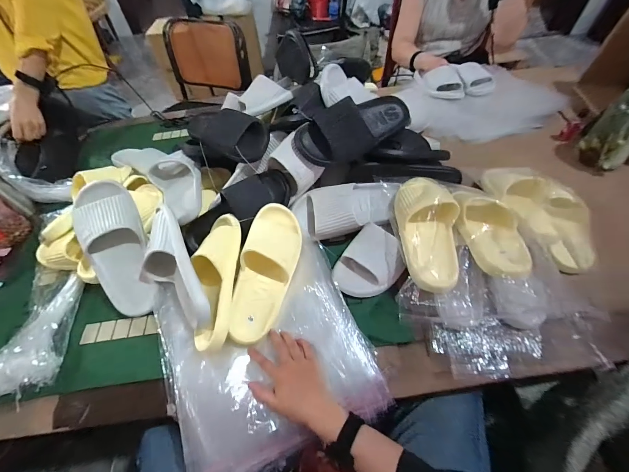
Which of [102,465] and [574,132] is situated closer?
[574,132]

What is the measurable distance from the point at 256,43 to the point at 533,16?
1928 millimetres

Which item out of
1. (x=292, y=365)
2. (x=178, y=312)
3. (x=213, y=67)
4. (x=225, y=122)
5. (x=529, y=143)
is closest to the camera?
(x=292, y=365)

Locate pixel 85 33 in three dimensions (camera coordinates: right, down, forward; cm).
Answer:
(-70.1, -61.9, 85.8)

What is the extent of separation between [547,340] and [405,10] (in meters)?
1.17

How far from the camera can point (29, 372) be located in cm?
47.2

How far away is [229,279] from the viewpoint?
1.669 ft

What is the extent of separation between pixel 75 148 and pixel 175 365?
79.2 cm

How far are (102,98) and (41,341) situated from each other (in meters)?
0.84

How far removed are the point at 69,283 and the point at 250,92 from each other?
1.932 ft

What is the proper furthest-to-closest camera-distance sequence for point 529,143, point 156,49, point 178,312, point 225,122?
point 156,49 > point 529,143 > point 225,122 > point 178,312

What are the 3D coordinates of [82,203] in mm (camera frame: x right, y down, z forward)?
(-442, -61, 533)

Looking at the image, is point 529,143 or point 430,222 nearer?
point 430,222

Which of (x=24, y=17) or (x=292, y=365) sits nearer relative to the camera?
(x=292, y=365)

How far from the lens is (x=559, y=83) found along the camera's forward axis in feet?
2.74

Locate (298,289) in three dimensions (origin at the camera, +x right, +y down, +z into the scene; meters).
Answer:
(-0.030, 0.104, 0.549)

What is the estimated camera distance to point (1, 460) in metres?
0.80

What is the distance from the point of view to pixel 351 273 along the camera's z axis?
56.4 cm

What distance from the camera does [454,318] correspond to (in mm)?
497

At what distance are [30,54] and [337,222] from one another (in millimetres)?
933

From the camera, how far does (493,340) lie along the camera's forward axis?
0.50 metres

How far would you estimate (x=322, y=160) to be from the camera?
1.923 ft

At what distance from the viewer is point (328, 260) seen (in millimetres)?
577
